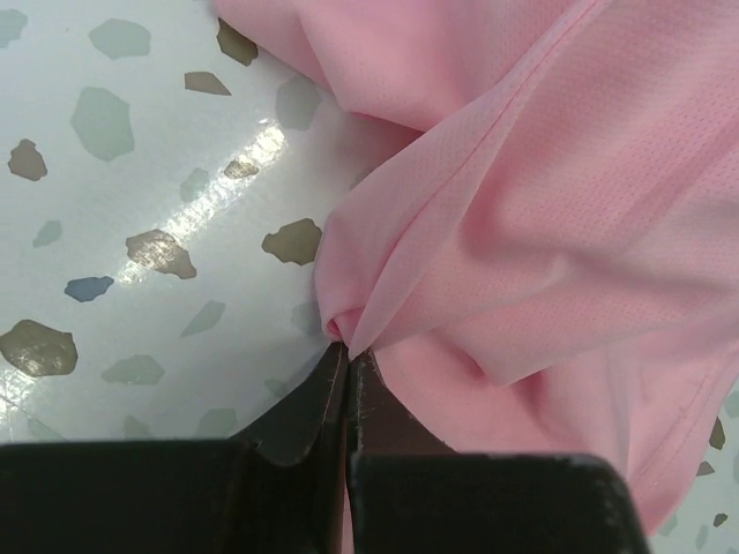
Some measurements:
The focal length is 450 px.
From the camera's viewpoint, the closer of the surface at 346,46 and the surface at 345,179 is the surface at 346,46.
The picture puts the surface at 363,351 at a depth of 13.3 centimetres.
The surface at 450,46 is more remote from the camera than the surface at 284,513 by 7.3 centimetres.
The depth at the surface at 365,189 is 12.9 centimetres.
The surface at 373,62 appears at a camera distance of 12.2 centimetres.
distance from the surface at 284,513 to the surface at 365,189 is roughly 9.5 centimetres
